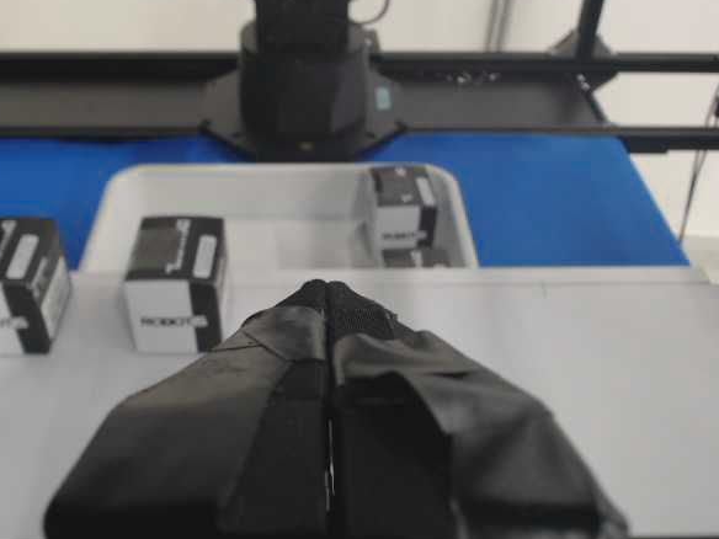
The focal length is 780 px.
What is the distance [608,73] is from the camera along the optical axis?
0.984 m

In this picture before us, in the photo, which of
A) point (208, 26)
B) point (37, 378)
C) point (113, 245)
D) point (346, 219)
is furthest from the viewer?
point (208, 26)

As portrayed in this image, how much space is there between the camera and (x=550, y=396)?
1.476 ft

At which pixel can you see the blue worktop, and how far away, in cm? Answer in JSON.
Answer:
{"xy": [575, 193], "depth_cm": 75.5}

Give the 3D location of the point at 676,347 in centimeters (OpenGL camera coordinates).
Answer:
(19.5, -4.8, -48.4)

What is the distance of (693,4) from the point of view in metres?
1.629

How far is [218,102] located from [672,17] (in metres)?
1.194

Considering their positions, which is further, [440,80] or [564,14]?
[564,14]

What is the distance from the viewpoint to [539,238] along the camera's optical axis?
698mm

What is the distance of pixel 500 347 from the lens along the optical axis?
1.574 ft

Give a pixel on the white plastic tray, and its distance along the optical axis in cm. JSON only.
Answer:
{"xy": [225, 186], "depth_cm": 69.4}

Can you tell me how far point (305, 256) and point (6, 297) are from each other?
0.938 feet

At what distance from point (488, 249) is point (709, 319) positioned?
0.705 ft

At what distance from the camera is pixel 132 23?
5.228 feet

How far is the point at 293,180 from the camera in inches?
27.41

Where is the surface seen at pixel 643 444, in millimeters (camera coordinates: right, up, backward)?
(154, -95, -426)

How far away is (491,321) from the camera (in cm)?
49.6

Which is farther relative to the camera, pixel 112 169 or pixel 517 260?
pixel 112 169

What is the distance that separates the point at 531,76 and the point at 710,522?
676 mm
